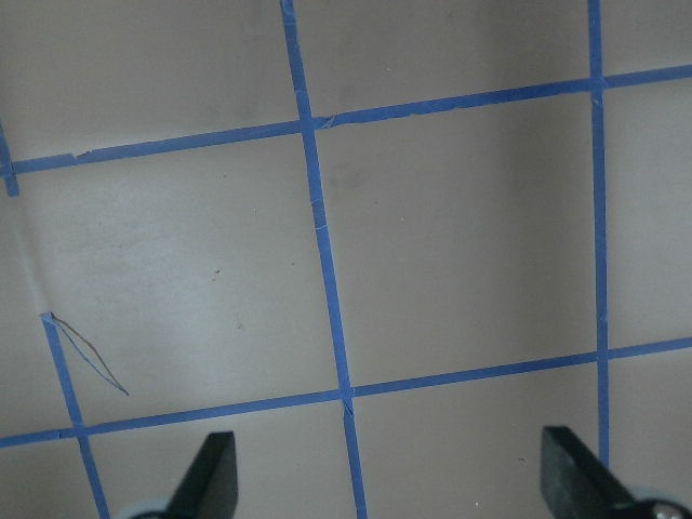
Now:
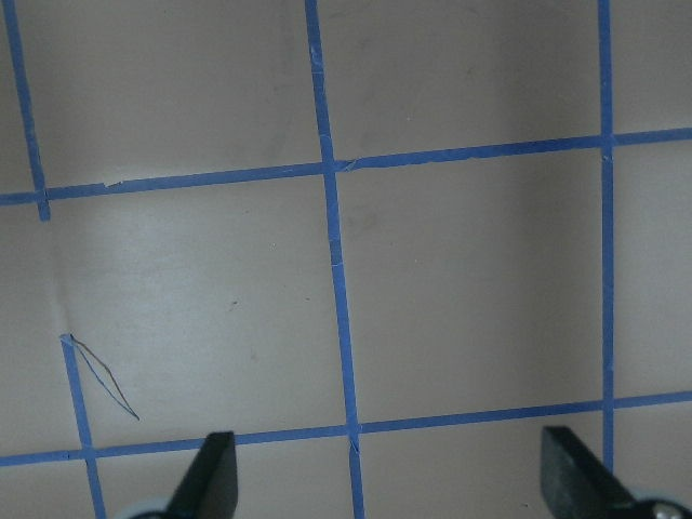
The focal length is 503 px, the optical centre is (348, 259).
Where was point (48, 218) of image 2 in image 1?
[16, 194]
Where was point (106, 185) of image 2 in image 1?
[74, 155]
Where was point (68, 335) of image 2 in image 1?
[49, 314]
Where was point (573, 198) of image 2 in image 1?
[563, 146]
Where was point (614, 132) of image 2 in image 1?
[604, 74]
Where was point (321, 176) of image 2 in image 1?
[299, 135]
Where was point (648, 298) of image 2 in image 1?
[641, 247]
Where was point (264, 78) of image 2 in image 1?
[232, 32]
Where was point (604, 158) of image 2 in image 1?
[595, 102]
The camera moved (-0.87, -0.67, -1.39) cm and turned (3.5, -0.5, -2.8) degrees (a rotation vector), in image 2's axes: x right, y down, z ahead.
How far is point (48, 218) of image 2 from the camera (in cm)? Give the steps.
Same point in image 1: (16, 194)
Lens distortion: small
Without the rotation = (16, 194) rotated by (-3.5, 0.5, 2.8) degrees = (27, 210)
Shift in x = 27 - 48 = -21 px
Pixels from centre = 27 - 348 = -321 px
Depth = (focal length * move right - pixels from centre * move ahead) / shift = (503 * (-0.87) - (-321) * (-1.39)) / (-21) = (-437.61 - 446.19) / (-21) = -883.8 / (-21) = 42.1 cm
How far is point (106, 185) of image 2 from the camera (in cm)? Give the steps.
Same point in image 1: (74, 155)
Lens distortion: small
Without the rotation = (74, 155) rotated by (-3.5, 0.5, 2.8) degrees = (87, 174)
Shift in x = 87 - 106 = -19 px
Pixels from centre = 87 - 348 = -261 px
Depth = (focal length * move right - pixels from centre * move ahead) / shift = (503 * (-0.87) - (-261) * (-1.39)) / (-19) = (-437.61 - 362.79) / (-19) = -800.4 / (-19) = 42.1 cm
